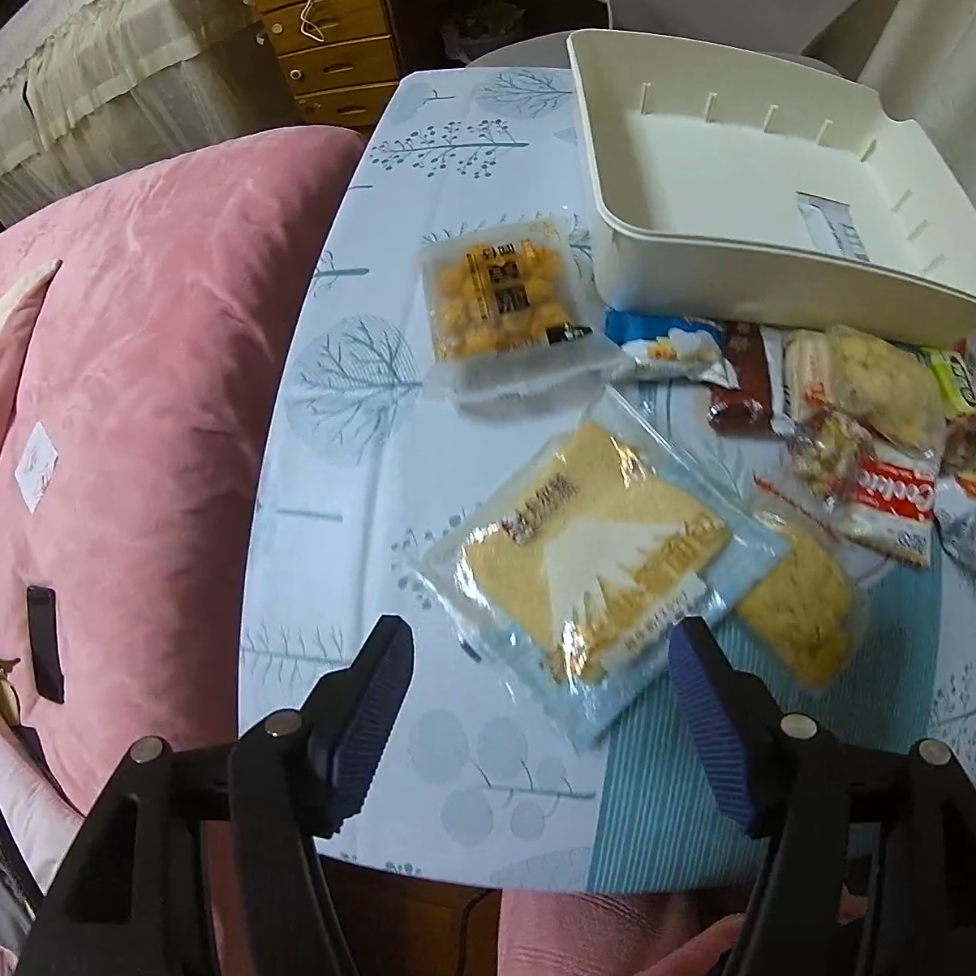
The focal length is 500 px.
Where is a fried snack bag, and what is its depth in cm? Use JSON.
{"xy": [567, 582], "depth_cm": 24.6}
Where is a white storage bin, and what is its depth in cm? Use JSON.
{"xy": [733, 168], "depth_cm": 33.5}
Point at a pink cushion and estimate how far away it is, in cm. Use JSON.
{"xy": [165, 322], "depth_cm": 47.9}
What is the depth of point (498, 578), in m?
0.255
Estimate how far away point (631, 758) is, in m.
0.243
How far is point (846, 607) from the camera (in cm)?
23.4
